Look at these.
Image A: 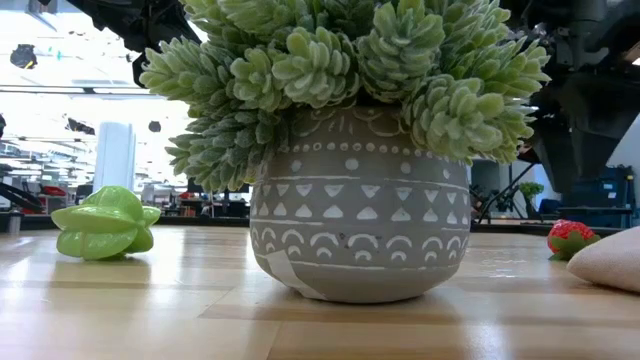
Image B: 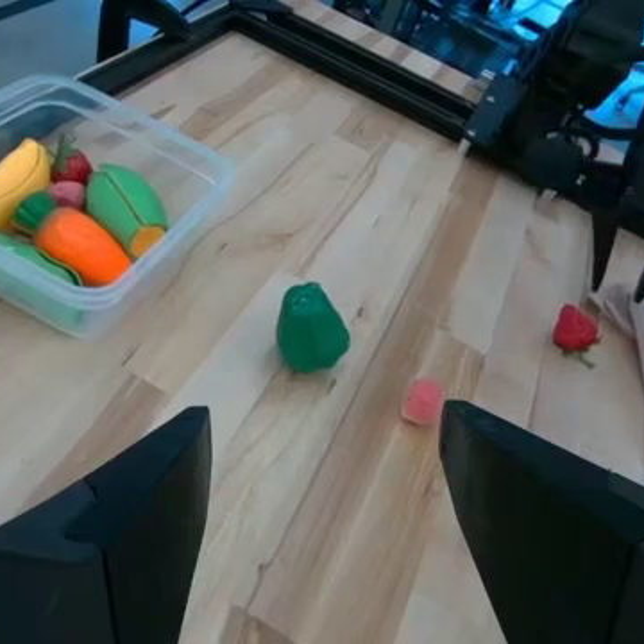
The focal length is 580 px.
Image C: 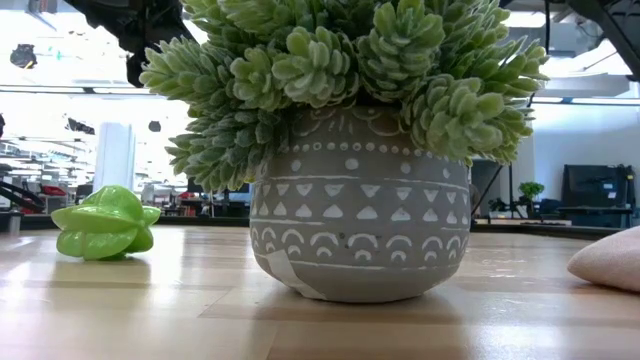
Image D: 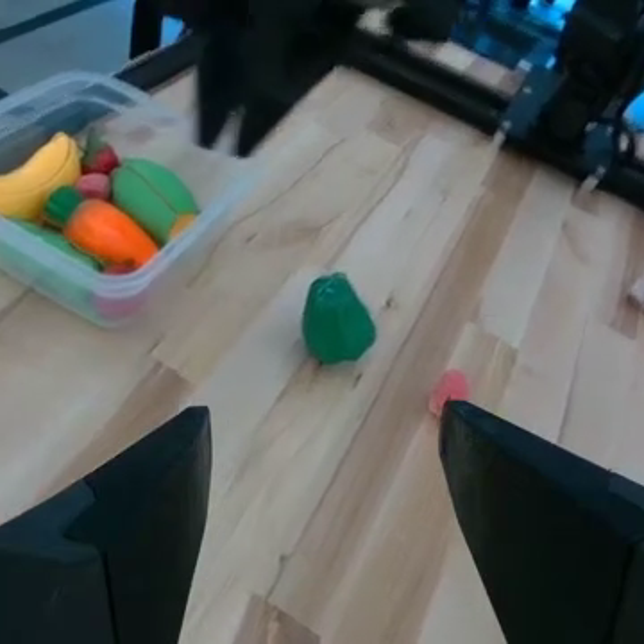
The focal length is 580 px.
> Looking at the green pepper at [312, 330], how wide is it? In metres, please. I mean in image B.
Maybe 0.044 m.
